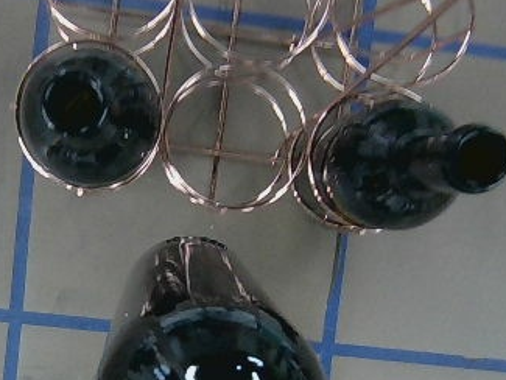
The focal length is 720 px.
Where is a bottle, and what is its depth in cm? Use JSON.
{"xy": [89, 98], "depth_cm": 27.8}
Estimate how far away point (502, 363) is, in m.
0.563
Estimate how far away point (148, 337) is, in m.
0.213
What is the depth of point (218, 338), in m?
0.207
